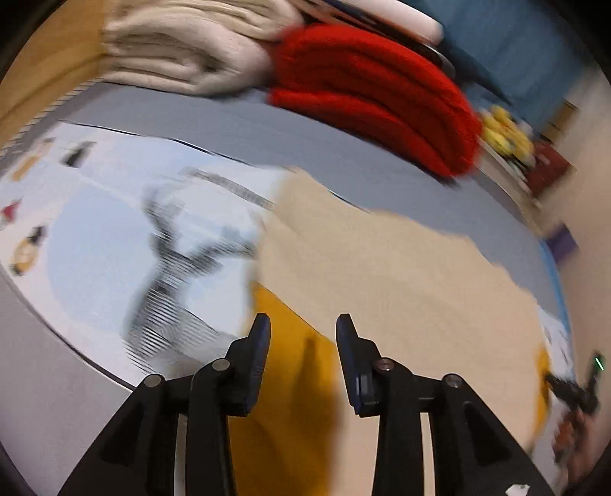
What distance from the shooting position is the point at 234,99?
42.8 cm

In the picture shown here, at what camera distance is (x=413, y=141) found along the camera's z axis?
0.468 metres

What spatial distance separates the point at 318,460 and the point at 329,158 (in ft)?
1.416

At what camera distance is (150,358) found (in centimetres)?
15.8

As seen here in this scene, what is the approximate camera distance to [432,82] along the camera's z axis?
1.053 feet

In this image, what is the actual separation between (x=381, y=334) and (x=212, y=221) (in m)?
0.218

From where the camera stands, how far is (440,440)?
4.8 centimetres

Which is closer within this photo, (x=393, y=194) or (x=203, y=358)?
(x=203, y=358)

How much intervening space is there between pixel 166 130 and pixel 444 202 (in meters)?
0.606

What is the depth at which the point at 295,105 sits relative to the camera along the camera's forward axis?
1.440 ft

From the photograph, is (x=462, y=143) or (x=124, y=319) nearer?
(x=124, y=319)

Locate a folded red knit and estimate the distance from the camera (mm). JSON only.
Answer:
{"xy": [374, 95], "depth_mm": 397}

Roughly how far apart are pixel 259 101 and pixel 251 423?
0.579m

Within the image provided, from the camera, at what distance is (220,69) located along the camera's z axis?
13.65 inches

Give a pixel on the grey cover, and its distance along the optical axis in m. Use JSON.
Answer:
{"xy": [267, 129], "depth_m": 0.388}

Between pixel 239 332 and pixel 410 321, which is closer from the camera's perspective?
pixel 239 332

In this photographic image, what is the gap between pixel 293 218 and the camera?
28.0cm

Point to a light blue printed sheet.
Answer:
(95, 237)

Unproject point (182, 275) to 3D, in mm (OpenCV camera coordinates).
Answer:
(-118, 15, 207)

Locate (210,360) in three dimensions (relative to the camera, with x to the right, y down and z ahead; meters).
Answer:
(-0.080, 0.087, 0.177)
